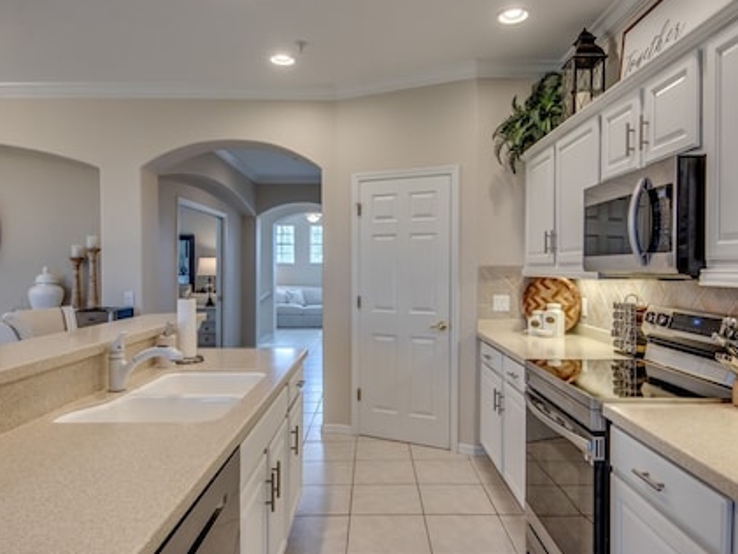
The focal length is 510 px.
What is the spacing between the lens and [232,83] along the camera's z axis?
13.1 feet

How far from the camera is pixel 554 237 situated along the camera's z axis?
295 cm

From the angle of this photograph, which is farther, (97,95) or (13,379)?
(97,95)

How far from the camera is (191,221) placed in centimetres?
701

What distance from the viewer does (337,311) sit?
162 inches

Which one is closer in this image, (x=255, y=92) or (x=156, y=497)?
(x=156, y=497)

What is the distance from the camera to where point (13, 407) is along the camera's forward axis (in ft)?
4.85

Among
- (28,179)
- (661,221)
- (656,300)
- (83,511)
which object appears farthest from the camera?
(28,179)

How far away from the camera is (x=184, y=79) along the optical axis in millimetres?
3961

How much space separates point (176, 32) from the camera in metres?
3.15

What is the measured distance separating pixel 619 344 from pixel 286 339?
7.93m

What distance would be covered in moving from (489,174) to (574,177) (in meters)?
0.97

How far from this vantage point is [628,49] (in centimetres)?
259

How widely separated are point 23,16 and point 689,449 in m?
3.82

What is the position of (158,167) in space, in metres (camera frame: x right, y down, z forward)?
(-1.80, -0.94, 4.39)

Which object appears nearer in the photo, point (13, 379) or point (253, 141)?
point (13, 379)

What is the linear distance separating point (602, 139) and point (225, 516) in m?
2.20

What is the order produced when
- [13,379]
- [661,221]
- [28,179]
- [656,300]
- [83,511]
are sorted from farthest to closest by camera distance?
[28,179] > [656,300] > [661,221] > [13,379] > [83,511]

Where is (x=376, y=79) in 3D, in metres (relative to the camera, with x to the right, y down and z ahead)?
(0.06, -1.50, 3.84)

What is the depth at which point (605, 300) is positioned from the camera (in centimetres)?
306

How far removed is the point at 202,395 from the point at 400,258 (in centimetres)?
209

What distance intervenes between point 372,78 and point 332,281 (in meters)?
1.61

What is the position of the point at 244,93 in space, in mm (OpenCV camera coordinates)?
(-997, -1476, 4090)
